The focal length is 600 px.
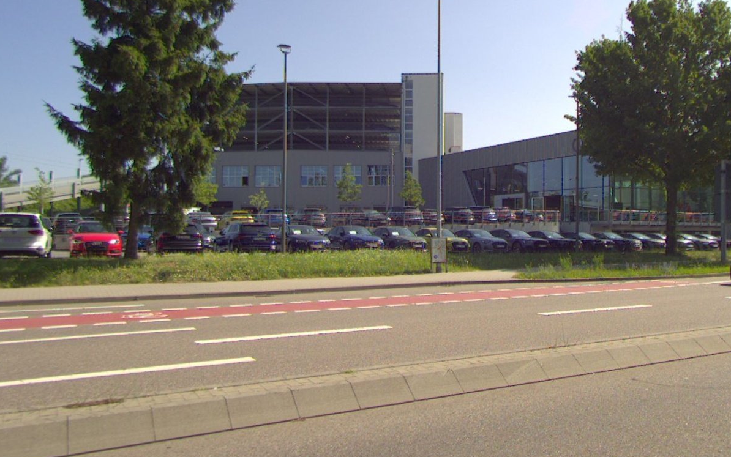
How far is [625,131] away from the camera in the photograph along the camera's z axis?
28352mm

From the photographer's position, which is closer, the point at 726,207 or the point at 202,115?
the point at 202,115

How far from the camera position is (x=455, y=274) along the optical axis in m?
20.0

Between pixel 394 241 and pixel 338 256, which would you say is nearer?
pixel 338 256

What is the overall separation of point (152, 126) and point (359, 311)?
33.8 feet

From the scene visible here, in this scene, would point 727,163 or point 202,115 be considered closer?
point 202,115

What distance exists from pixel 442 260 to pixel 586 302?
12.1 m

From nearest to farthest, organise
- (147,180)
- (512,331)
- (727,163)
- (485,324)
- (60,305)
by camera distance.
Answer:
(512,331) < (485,324) < (60,305) < (147,180) < (727,163)

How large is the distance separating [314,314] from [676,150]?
24149 millimetres

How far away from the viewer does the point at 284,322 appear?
9.52 metres

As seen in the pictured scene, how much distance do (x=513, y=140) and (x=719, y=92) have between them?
1650 inches

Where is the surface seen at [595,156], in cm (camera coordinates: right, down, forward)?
(1313, -396, 3345)

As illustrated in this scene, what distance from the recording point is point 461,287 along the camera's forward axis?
53.0ft

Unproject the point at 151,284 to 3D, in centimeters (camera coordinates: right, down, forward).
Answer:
(-571, 143, 1667)

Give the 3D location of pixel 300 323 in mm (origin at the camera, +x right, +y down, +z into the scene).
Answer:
(-968, 1379, 9170)

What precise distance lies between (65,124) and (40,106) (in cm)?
81

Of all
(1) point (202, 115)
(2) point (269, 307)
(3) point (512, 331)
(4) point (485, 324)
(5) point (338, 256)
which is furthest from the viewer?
(5) point (338, 256)

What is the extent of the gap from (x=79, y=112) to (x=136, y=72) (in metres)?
3.27

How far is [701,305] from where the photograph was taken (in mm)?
11098

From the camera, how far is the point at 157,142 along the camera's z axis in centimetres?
1817

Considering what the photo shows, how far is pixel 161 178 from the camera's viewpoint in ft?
65.6

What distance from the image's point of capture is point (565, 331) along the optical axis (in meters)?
8.07

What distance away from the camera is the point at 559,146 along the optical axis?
203 ft
